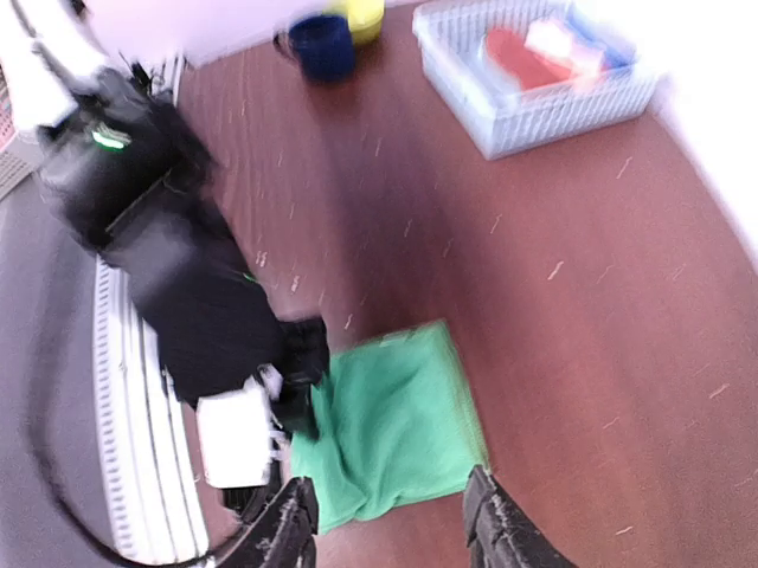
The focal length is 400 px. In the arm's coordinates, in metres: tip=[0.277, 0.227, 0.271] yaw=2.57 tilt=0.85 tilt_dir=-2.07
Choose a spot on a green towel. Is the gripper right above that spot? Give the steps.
Green towel: pixel (400, 443)
Going straight down, the gripper lands at: (416, 467)
Gap right in the image ≈ -0.013 m
Gap up in the image ≈ 0.022 m
Image right, in the arm's axes = (cos(yaw), sin(yaw)) = (cos(2.57), sin(2.57)) = (-0.841, 0.541)
Image up, in the arm's axes = (-sin(yaw), cos(yaw)) = (-0.541, -0.841)
Move = gap right × image right + gap up × image up = -0.013 × (-0.841, 0.541) + 0.022 × (-0.541, -0.841) = (-0.001, -0.026) m
New position = tip + move = (0.277, 0.227) + (-0.001, -0.026) = (0.276, 0.201) m
Length of the move = √((-0.001)² + (-0.026)²) = 0.026 m
Lined up (within 0.02 m)? 0.026 ≥ 0.02, so no
